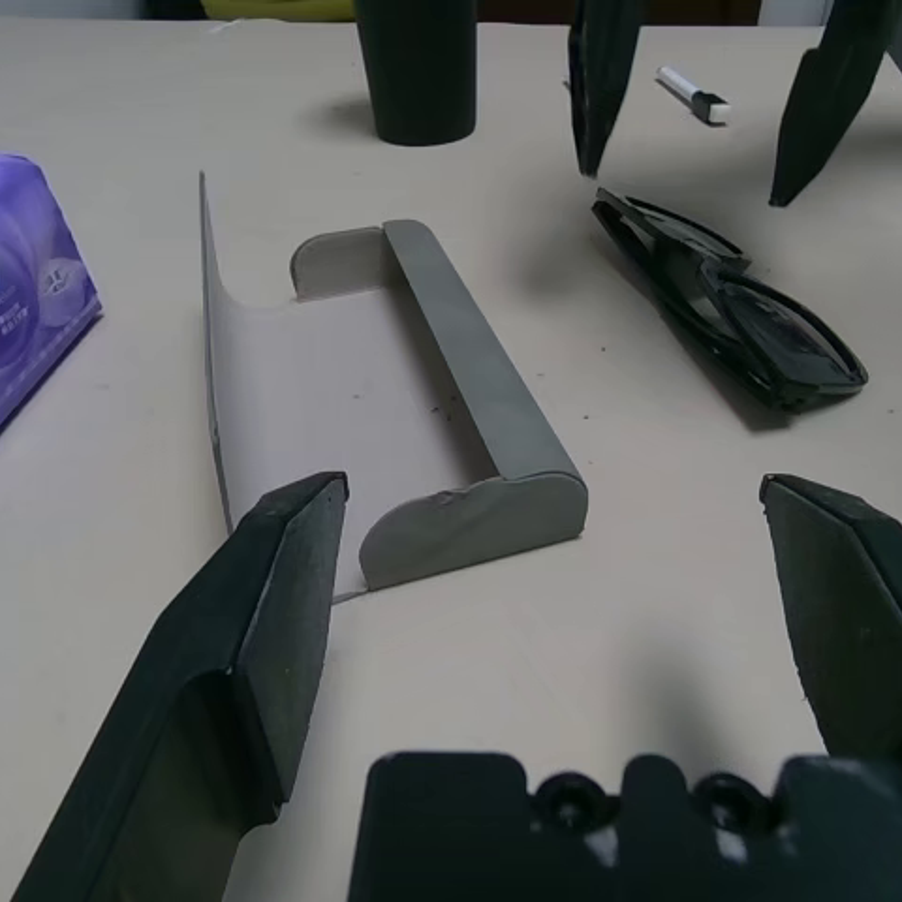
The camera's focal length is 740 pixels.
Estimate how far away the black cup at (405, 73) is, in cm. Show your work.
True size ≈ 6.2 cm
Edges: (365, 73), (476, 73)
Apparent size = 476 - 365 = 111 px
Depth = focal length × true size / apparent size = 740 × 6.2 / 111 = 41.3 cm
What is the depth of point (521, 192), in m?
0.36
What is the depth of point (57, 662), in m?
0.17
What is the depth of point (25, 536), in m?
0.20
